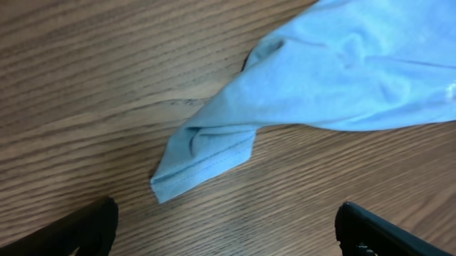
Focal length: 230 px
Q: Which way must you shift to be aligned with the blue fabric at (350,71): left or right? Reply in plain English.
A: Relative to the gripper, the blue fabric at (350,71) is on the right.
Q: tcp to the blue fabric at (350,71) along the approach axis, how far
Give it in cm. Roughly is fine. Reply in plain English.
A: Along the tool axis, the blue fabric at (350,71) sits beyond the tool tip by 13 cm.
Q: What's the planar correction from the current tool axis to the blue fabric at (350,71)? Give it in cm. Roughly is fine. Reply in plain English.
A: The alignment correction needed for the blue fabric at (350,71) in gripper coordinates is 11 cm to the right and 3 cm up.
